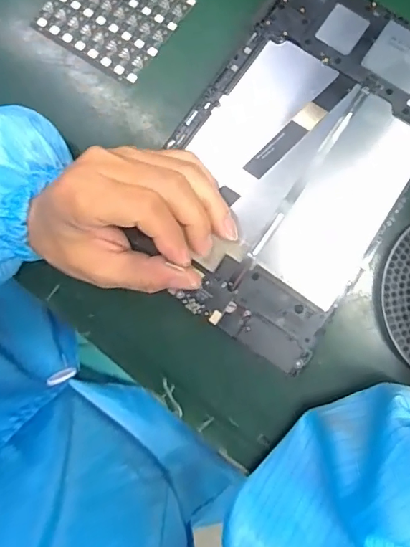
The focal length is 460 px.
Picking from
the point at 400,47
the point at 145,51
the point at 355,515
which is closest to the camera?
the point at 355,515

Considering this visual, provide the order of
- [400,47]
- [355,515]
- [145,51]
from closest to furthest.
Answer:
1. [355,515]
2. [400,47]
3. [145,51]

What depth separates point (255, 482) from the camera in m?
0.305

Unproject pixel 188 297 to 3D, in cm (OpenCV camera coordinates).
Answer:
(-0.7, 1.1, 30.0)

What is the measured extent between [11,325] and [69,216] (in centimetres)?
21.1

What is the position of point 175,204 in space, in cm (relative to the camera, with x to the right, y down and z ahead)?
(-1.4, -3.9, 25.2)

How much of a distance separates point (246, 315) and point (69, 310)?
0.123m

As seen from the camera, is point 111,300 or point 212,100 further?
point 111,300

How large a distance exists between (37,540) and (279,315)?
164mm

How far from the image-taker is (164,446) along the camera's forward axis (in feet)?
1.456

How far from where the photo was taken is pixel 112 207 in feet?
0.787

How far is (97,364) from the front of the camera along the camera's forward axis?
44.5cm

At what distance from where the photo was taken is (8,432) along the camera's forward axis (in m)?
0.316

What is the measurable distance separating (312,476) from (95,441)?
6.24 inches

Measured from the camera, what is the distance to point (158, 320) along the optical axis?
0.344 m

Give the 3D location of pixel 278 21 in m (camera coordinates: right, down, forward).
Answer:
(0.049, -0.173, 0.287)

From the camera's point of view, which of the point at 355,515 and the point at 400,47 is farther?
the point at 400,47

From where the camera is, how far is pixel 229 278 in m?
0.295

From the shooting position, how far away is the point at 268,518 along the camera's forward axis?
0.980 ft

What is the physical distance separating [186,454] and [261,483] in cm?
16.2

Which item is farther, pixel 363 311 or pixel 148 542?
pixel 148 542

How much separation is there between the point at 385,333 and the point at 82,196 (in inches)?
7.80

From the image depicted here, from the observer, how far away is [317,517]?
28.6 centimetres
